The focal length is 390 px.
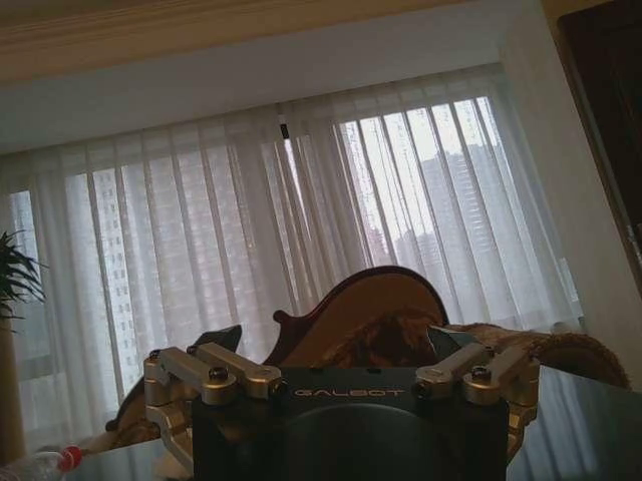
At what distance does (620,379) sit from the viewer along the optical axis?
110.7 centimetres

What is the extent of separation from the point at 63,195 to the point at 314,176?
169.5 cm

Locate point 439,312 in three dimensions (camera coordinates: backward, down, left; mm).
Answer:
(-1957, 348, -610)

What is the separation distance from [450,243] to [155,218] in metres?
1.995

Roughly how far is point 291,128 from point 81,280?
5.667ft

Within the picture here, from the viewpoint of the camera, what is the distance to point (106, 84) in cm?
197.8

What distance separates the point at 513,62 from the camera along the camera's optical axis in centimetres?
224.3

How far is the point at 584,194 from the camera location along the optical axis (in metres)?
1.928

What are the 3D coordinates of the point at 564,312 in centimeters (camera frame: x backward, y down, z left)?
(-263.9, 47.3, -166.9)

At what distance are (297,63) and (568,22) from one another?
1319mm

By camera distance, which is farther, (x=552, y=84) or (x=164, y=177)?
(x=164, y=177)

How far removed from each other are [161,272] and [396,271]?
1531 mm

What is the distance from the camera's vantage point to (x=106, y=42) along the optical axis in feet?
6.015

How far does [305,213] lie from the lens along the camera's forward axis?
8.806 feet

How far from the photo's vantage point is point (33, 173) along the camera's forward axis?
2634 millimetres

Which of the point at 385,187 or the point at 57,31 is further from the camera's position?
the point at 385,187

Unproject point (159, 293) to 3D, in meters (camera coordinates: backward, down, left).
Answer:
(-2.535, 0.329, 1.019)

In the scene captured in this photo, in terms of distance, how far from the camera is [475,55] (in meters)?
2.503

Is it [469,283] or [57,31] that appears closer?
[57,31]

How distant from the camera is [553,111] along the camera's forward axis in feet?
6.578

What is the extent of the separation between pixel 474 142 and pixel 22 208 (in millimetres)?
3145
